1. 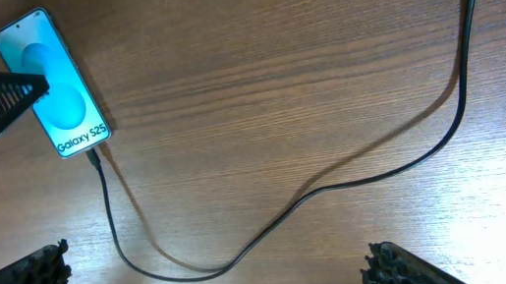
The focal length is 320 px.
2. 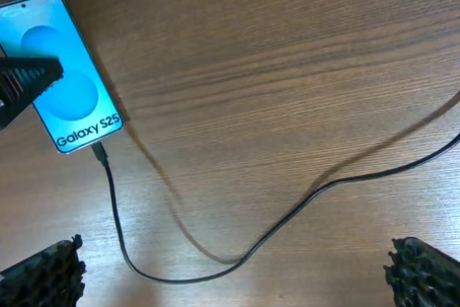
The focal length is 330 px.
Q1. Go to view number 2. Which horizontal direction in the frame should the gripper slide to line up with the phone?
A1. left

